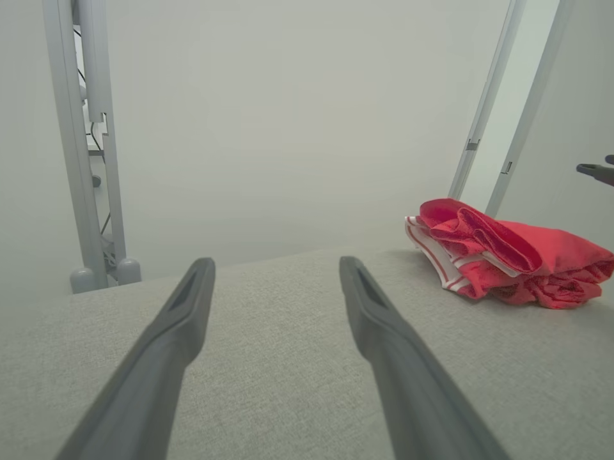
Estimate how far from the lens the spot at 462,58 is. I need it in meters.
approximately 0.839 meters

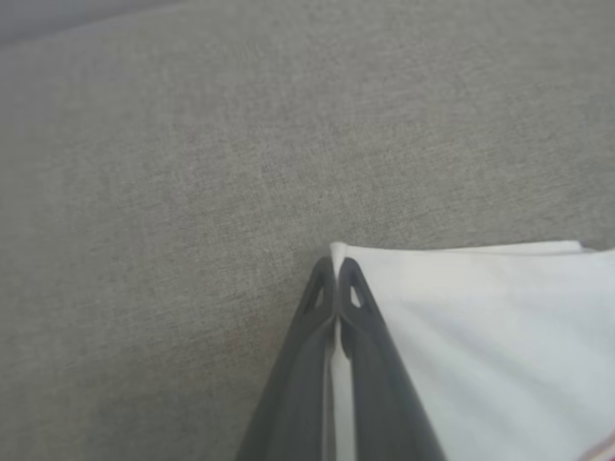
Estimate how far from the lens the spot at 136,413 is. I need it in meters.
approximately 0.109 meters

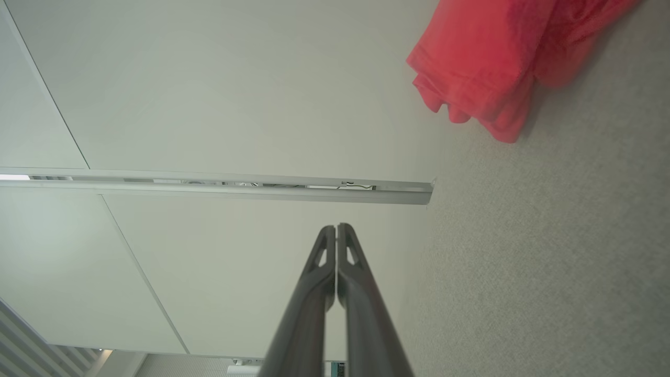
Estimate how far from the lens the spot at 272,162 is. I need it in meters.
approximately 0.704 meters

